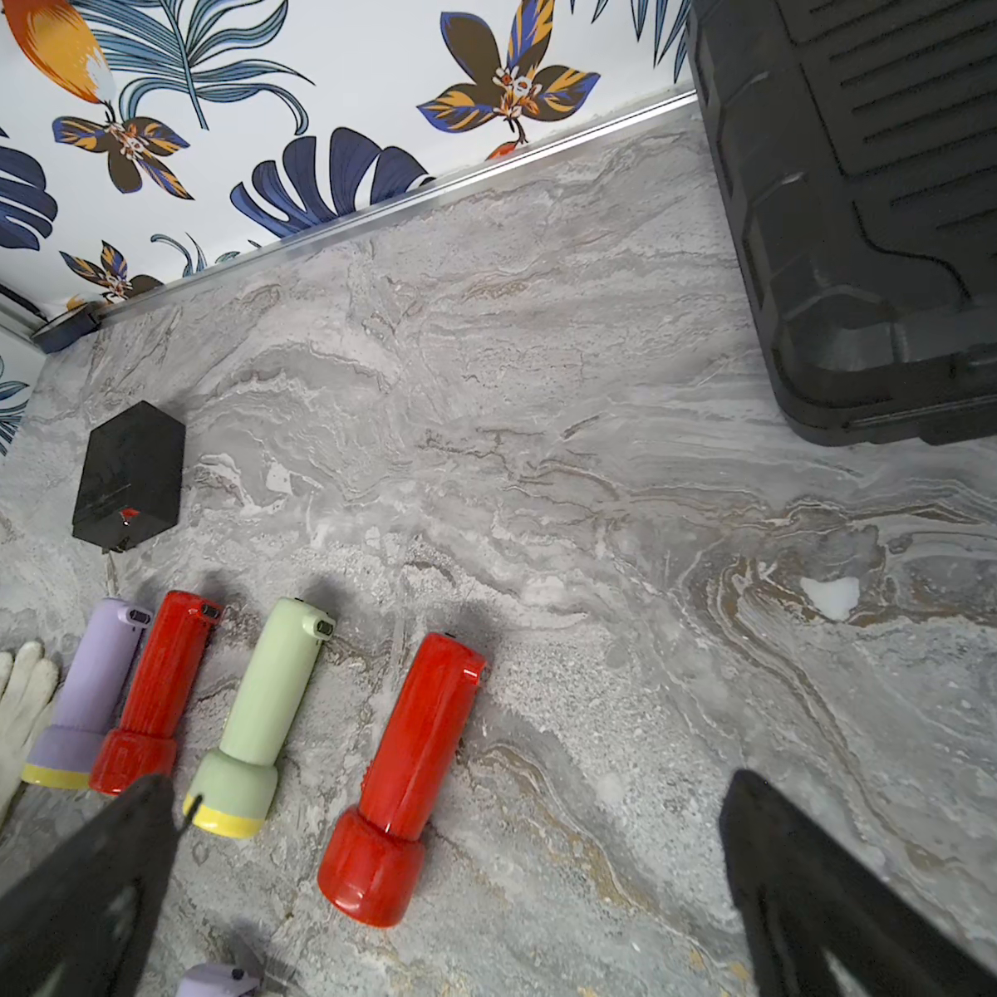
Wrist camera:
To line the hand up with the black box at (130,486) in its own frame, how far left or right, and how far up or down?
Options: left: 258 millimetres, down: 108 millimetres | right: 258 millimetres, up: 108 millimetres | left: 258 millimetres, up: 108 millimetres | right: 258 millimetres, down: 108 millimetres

left: 258 millimetres, down: 108 millimetres

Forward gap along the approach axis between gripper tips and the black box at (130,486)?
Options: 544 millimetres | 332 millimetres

332 millimetres

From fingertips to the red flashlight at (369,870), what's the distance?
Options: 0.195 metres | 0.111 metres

0.195 metres

